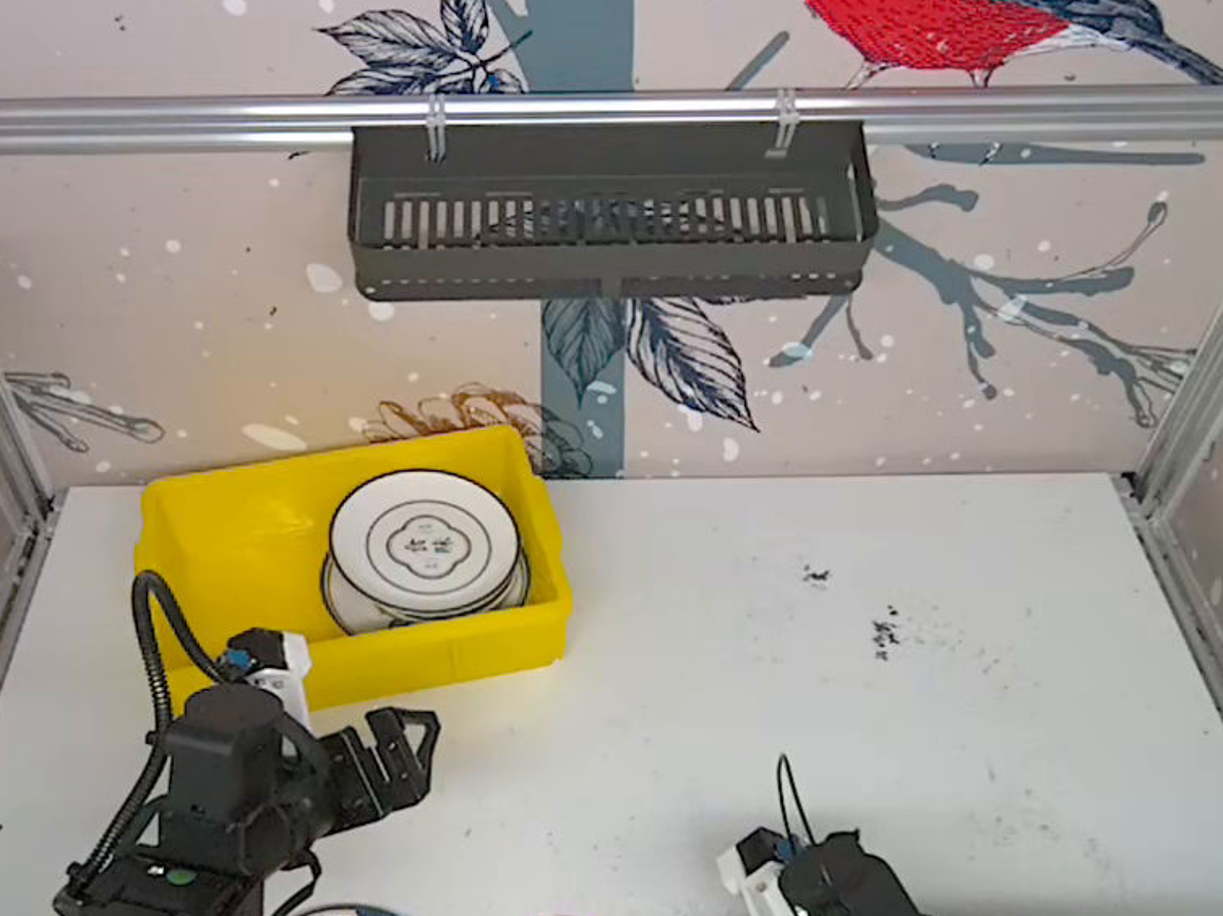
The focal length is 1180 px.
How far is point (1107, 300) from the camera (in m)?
1.13
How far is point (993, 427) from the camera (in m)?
1.25
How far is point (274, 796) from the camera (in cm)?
70.2
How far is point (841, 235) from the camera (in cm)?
96.0
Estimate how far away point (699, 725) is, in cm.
106.2
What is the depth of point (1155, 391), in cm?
121.6
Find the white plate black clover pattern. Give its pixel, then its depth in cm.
(416, 539), 112.9 cm
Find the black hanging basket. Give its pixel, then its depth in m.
(609, 213), 1.087 m
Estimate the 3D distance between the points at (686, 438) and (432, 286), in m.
0.41
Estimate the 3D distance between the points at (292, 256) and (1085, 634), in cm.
83.0
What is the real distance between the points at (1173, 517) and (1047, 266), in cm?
35.9
